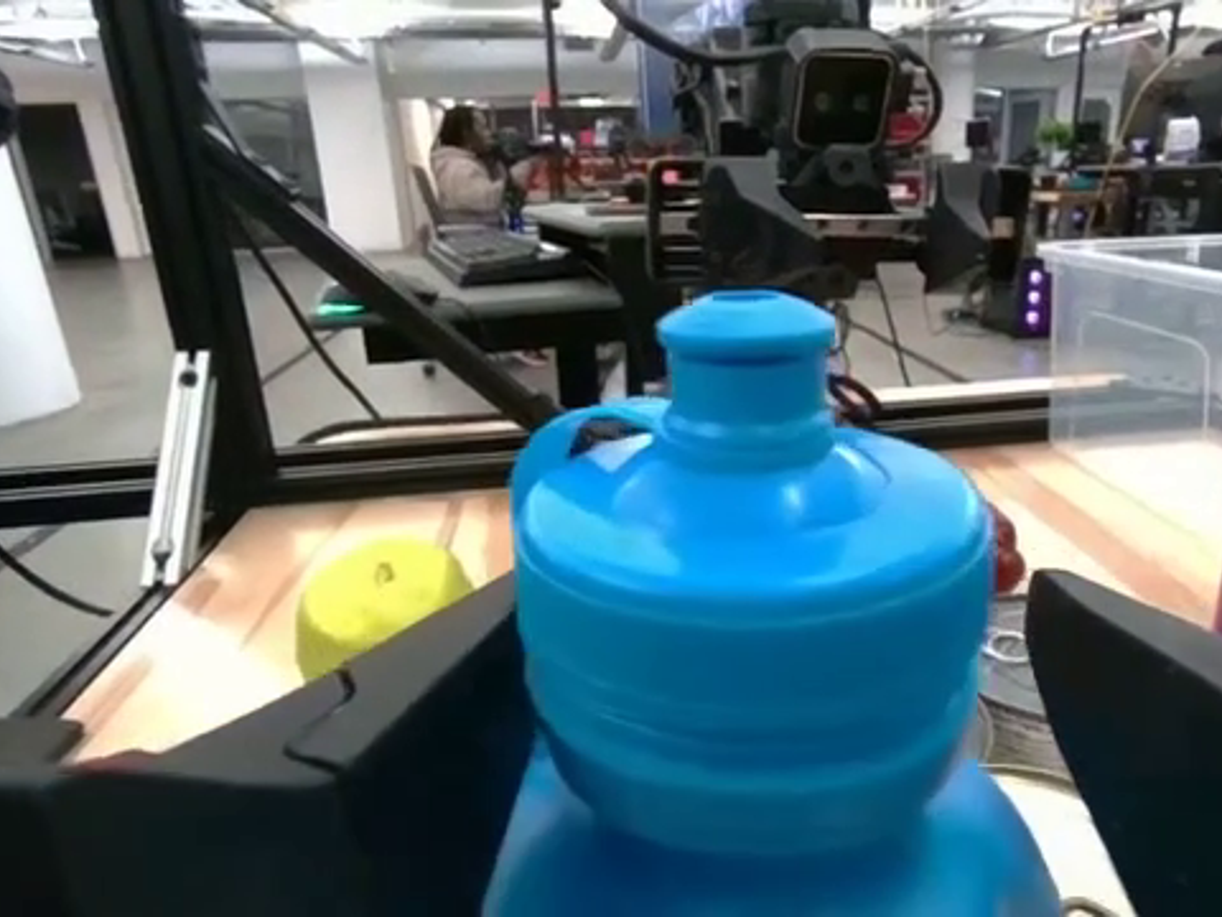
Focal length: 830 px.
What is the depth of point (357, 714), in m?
0.07
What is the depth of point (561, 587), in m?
0.07
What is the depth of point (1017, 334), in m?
4.70
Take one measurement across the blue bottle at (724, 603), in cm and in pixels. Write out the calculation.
Real size ≈ 4.3 cm
Opposite edges: (518, 603), (989, 603)
Apparent size = 989 − 518 = 471 px
